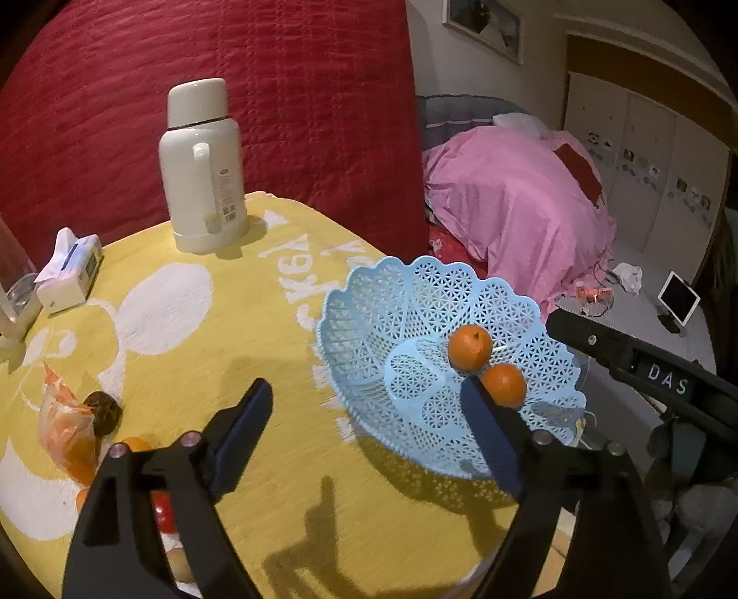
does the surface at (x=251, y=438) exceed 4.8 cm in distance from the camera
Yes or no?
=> Yes.
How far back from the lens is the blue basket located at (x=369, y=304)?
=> 24.8 cm.
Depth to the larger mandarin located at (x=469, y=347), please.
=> 21.2 cm.
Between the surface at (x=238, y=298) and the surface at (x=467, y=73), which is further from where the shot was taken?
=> The surface at (x=467, y=73).
